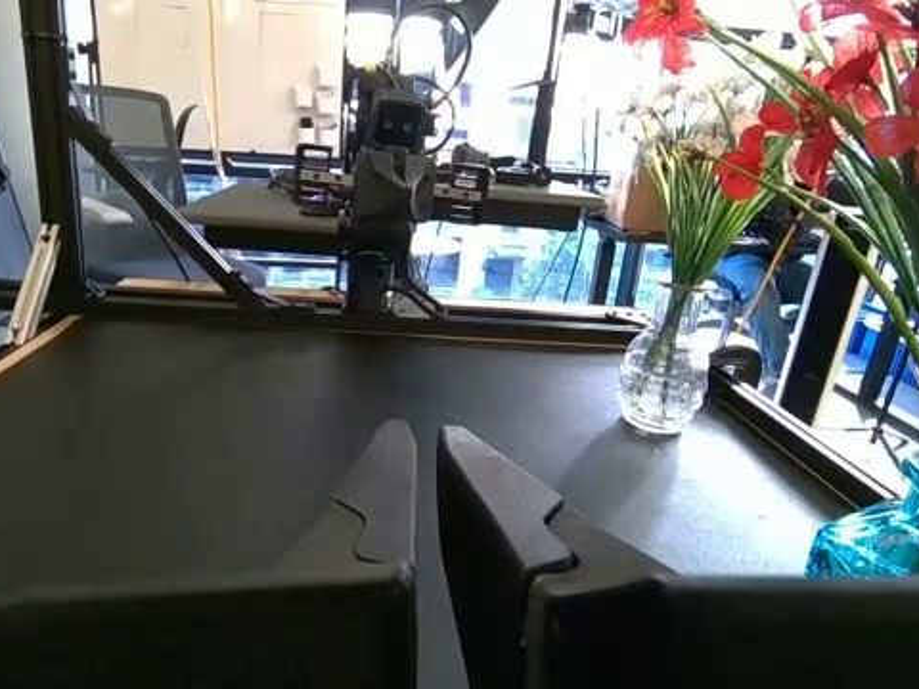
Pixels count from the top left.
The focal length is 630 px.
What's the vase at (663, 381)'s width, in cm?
7.0 centimeters.
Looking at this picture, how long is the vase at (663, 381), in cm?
13.1 centimeters.
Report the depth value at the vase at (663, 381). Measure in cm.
53.3 centimeters.
